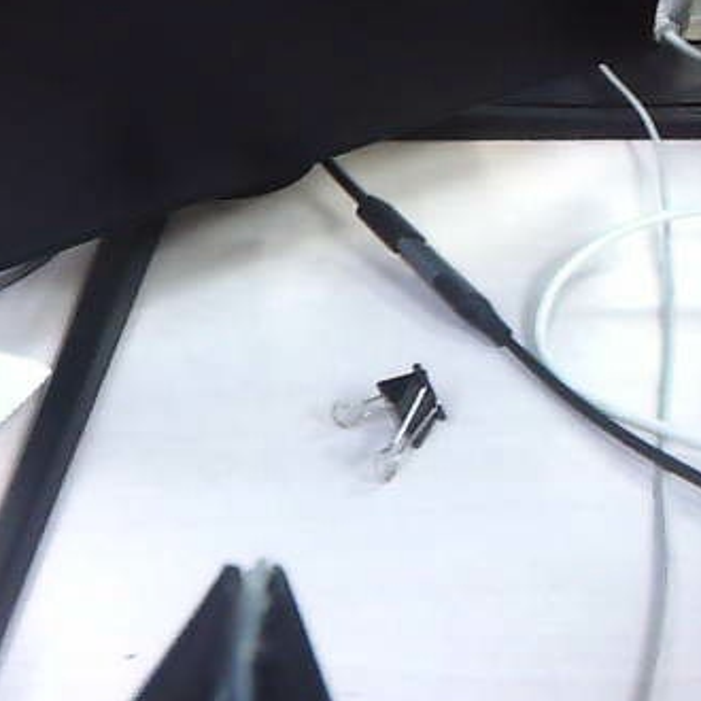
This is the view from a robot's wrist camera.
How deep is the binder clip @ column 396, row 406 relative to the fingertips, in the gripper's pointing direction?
approx. 6.9 inches
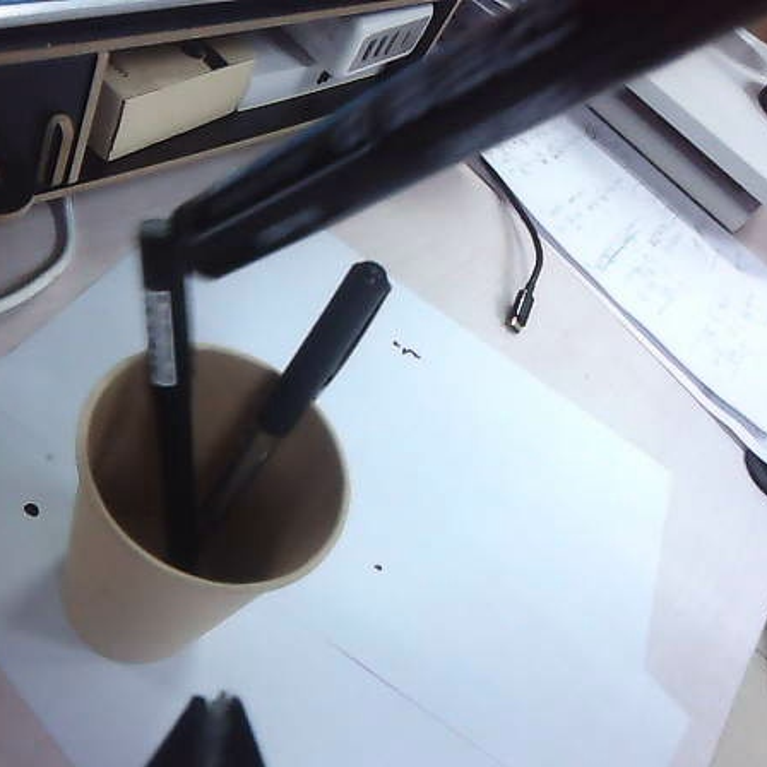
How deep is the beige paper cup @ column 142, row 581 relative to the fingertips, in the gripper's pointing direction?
approx. 3.3 inches
